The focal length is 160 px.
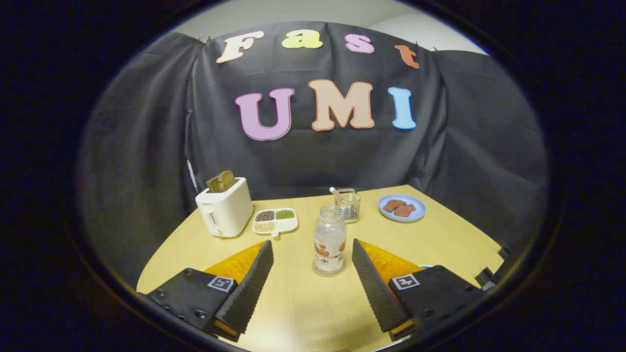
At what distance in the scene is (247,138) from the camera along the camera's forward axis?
742mm

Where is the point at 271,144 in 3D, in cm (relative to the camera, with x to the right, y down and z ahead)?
(-23.8, -21.8, 77.0)

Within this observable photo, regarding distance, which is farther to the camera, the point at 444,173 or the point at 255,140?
the point at 444,173

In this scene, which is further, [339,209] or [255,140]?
[255,140]

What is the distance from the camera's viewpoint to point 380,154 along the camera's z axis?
2.729 feet

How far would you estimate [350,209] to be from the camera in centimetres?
50.1

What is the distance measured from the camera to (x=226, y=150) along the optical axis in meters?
0.735

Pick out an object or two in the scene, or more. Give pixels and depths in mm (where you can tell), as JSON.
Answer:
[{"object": "white tray", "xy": [292, 226], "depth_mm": 506}, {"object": "counter", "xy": [303, 312]}, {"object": "bottle", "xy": [329, 240], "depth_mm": 258}, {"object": "white toaster", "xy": [224, 210], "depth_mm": 407}, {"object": "glass cup", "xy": [349, 206]}, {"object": "blue plate", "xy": [416, 213], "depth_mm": 503}]

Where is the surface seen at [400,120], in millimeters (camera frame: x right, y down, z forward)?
(477, -413, 771)

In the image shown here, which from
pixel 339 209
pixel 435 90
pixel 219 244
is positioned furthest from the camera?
pixel 435 90

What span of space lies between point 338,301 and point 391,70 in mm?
1208

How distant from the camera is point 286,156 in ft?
2.614

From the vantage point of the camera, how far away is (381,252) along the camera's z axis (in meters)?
0.114

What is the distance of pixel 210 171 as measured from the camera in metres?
0.757

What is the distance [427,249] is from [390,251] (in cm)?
11.8

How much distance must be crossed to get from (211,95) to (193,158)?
1.370 ft

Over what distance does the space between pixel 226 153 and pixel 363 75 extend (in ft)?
2.910

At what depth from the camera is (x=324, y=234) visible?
26.0cm
